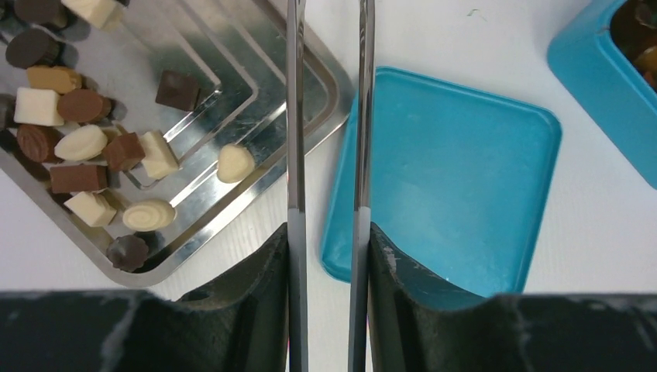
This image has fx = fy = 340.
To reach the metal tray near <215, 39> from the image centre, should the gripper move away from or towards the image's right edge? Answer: Away from.
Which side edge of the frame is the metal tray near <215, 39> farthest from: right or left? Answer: Right.
